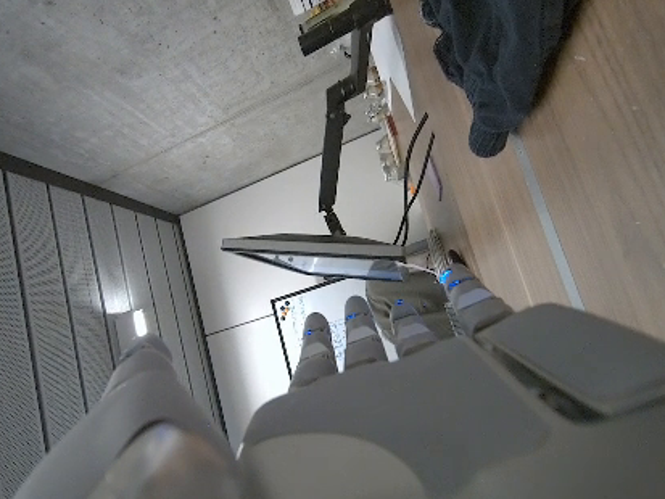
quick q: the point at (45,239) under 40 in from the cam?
No.
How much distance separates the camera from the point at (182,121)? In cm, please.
164.6 cm.
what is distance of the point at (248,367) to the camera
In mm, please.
2336 mm.
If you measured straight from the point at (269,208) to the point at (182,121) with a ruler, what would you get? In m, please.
0.917 m.
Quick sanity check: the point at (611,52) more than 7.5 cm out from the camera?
Yes.
